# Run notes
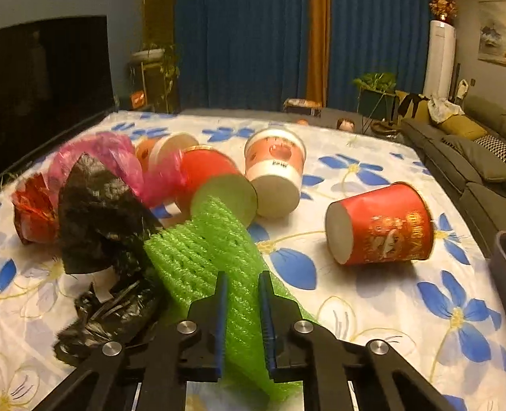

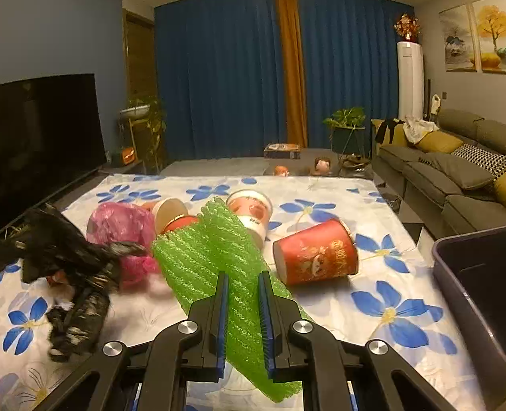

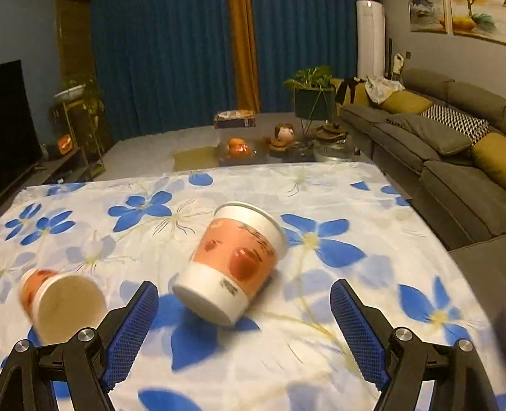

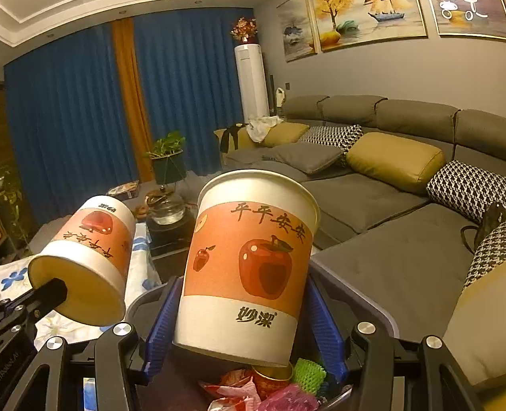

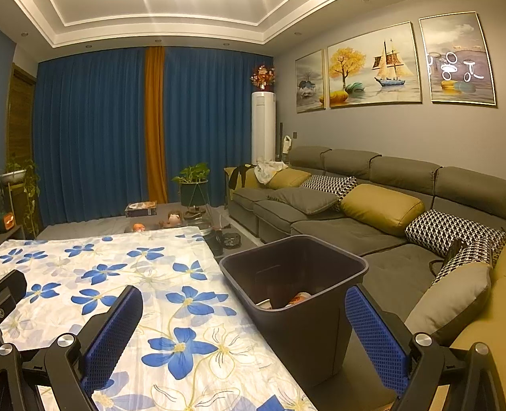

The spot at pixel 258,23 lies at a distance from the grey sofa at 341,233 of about 116.9 in.
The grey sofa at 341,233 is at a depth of 59.9 in.
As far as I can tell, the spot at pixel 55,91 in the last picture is 92.1 in from the camera.
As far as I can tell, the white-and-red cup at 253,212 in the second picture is 13.0 in from the camera.
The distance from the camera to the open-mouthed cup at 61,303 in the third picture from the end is 5.1 in.
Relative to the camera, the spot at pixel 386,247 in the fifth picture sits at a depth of 51.9 in.
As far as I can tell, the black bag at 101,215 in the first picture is 5.3 in from the camera.
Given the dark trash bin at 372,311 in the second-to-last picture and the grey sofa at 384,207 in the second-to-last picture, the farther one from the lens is the grey sofa.
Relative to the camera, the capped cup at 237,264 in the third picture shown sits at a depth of 6.5 in.
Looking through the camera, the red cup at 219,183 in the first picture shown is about 7.3 in away.
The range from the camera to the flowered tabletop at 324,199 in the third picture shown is 12.7 in.
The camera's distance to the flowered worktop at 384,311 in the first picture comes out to 6.1 in.
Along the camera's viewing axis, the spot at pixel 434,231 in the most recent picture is 45.1 in out.
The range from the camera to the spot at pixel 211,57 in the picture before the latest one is 115.0 in.
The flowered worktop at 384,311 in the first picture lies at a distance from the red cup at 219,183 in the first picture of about 6.3 in.
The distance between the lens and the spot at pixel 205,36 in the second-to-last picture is 109.1 in.
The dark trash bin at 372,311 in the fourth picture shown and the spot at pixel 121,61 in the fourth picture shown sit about 137.0 in from each other.
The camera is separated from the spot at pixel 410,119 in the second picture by 87.1 in.
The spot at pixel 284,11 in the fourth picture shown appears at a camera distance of 91.0 in.
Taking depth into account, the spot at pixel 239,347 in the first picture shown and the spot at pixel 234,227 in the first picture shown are 2.5 in apart.
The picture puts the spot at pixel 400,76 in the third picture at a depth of 86.5 in.
